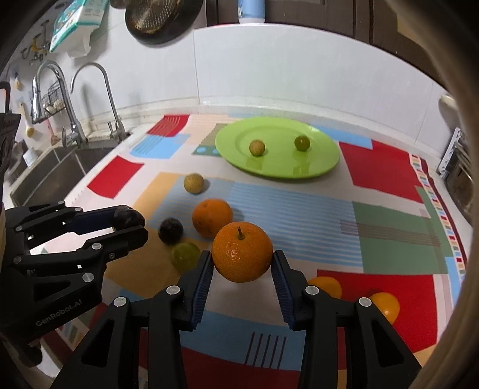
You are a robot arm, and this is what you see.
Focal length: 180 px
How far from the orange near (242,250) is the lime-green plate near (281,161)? roughly 8.2 in
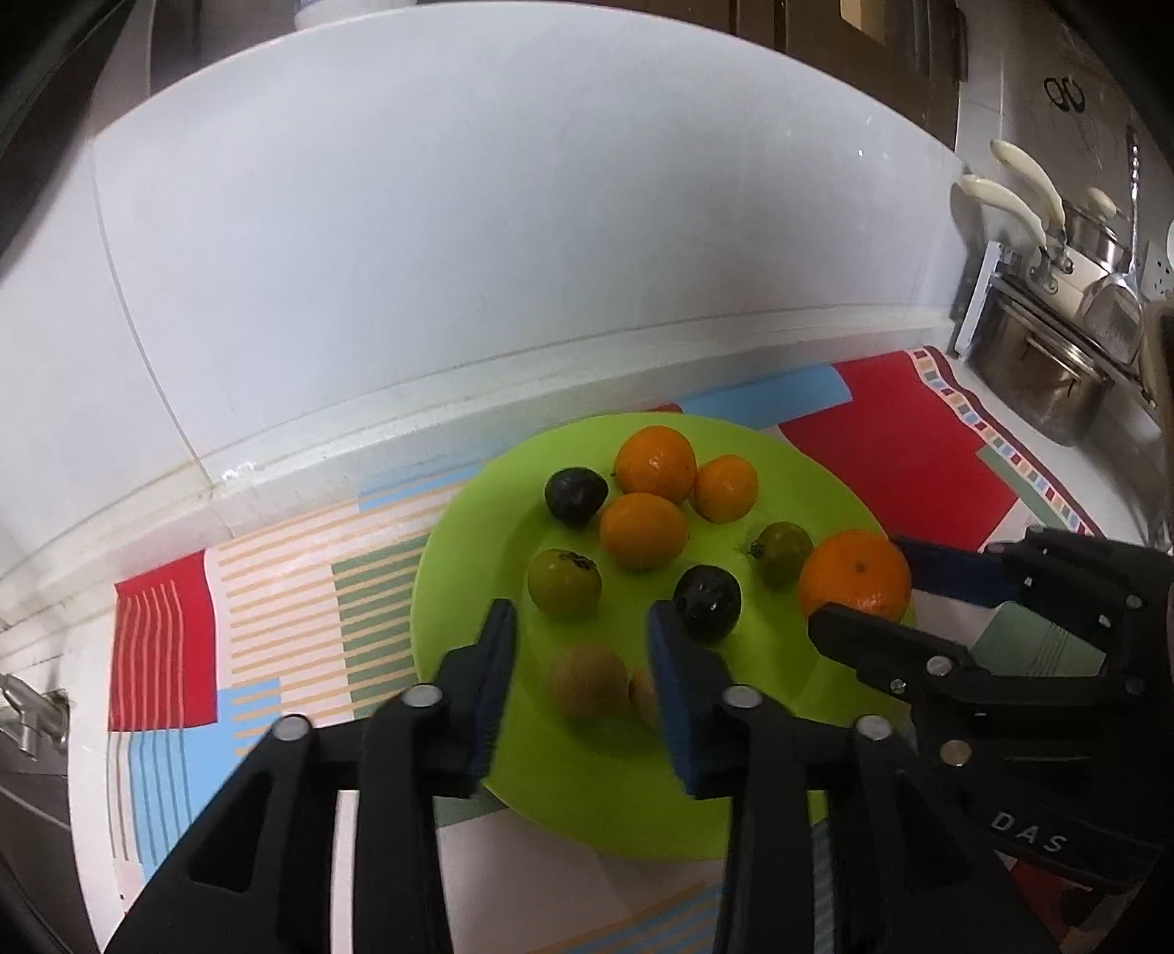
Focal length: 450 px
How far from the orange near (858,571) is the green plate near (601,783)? roughly 4.2 in
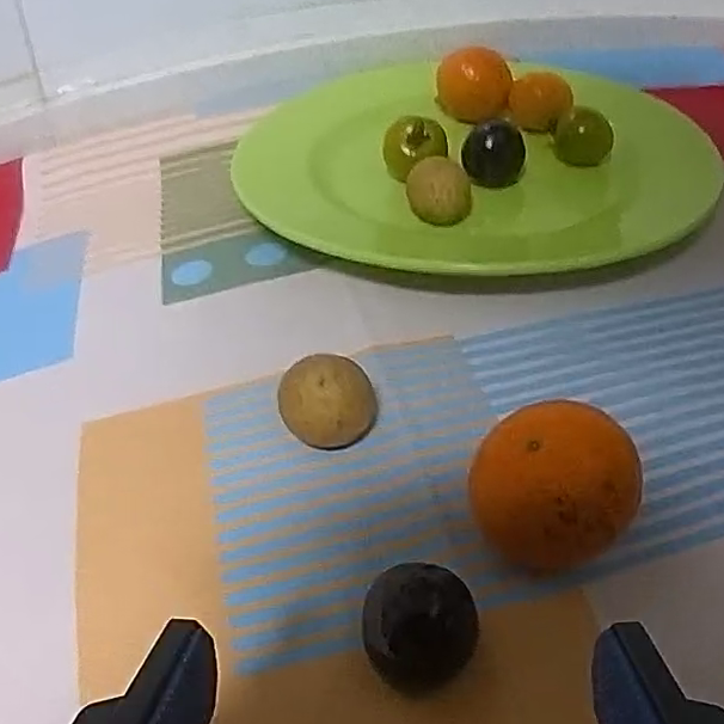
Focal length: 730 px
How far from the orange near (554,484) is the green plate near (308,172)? roughly 8.3 in
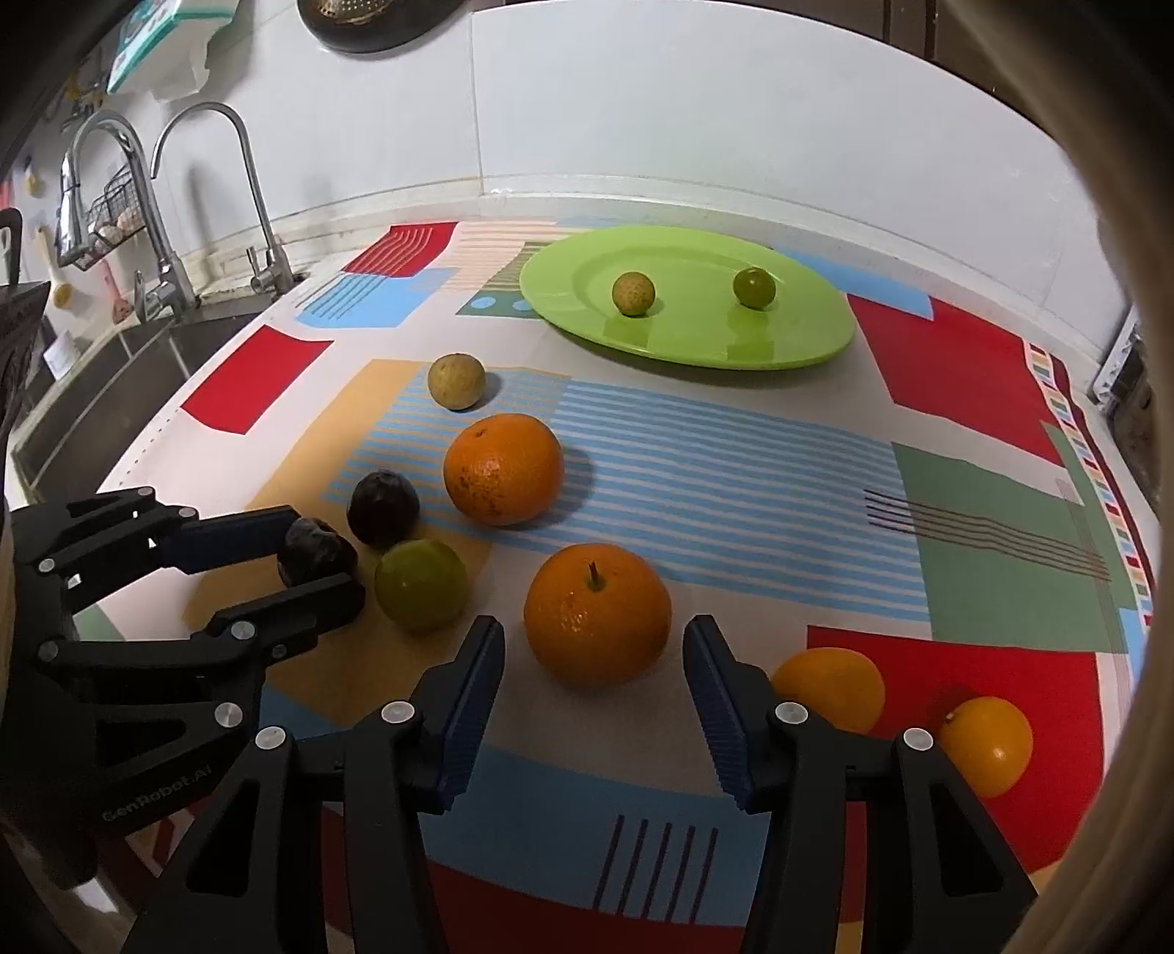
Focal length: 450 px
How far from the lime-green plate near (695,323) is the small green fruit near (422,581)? roughly 8.3 in
